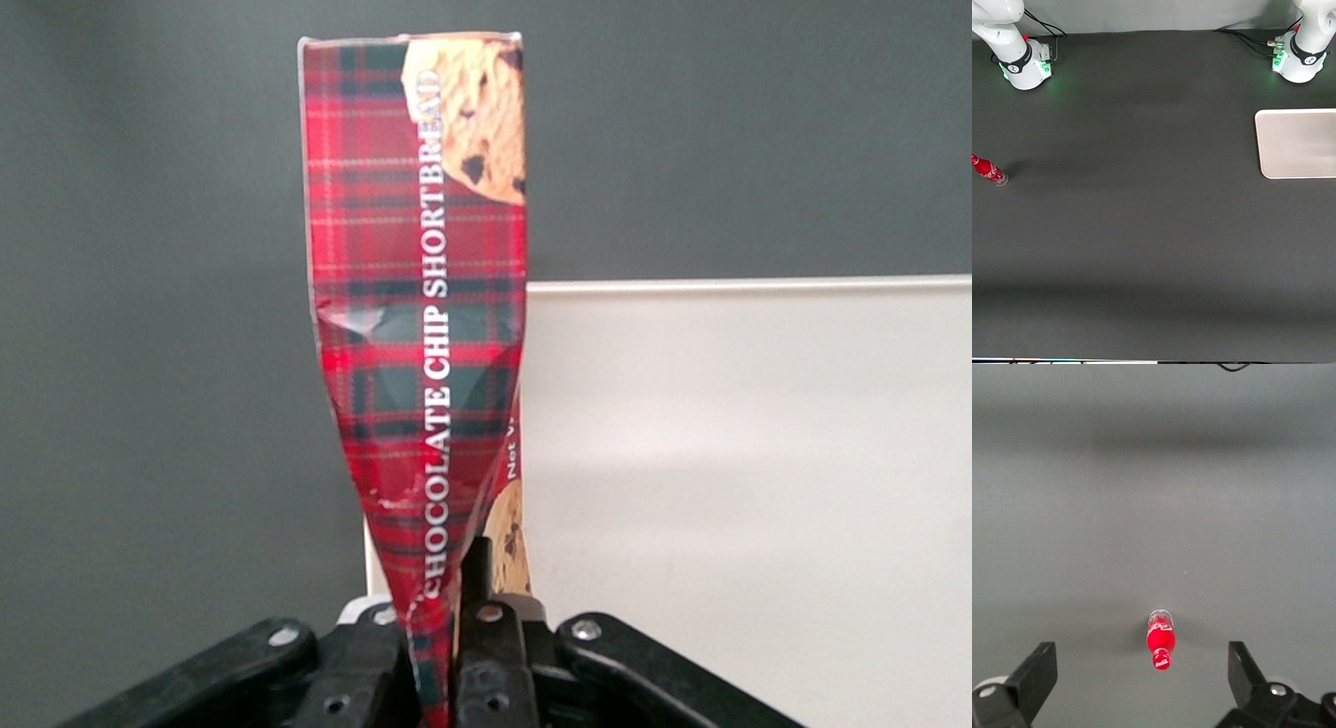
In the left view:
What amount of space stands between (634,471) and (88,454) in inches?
10.60

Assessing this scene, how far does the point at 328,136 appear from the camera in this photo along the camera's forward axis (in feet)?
0.340

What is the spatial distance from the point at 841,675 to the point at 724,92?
31.1 cm

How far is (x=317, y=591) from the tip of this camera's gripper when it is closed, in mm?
169

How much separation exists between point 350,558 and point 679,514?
0.170 m

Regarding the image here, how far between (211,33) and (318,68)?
21.1 cm

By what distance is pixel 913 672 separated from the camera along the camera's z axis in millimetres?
318

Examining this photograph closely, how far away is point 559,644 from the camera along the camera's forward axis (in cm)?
10.6

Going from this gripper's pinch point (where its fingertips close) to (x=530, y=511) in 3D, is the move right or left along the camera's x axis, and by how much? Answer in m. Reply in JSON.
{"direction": "right", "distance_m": 0.032}

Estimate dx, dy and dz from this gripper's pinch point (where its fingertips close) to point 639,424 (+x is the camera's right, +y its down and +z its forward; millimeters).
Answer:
(88, -26, 133)

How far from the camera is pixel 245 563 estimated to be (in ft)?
0.981

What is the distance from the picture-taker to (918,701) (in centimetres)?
32.0

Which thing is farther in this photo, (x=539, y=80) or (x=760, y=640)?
(x=760, y=640)

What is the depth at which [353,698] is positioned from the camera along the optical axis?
0.085 metres

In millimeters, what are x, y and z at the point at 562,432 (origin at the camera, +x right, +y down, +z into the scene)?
(36, 30, 294)

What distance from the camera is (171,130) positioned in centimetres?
26.7

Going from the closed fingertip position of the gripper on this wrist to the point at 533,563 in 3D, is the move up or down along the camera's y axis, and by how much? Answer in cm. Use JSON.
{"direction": "down", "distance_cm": 4.5}

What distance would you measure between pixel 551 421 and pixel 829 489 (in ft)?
0.494

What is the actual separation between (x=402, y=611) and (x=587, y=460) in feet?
0.650

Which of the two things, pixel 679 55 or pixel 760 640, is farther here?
pixel 760 640

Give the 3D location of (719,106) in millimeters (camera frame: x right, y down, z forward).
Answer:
(109, -127, 280)

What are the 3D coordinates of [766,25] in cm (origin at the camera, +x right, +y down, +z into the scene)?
(13.0, -16.4, 27.6)

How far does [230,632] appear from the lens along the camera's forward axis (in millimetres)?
303

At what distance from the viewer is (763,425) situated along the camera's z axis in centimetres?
30.0

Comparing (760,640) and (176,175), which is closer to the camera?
(176,175)
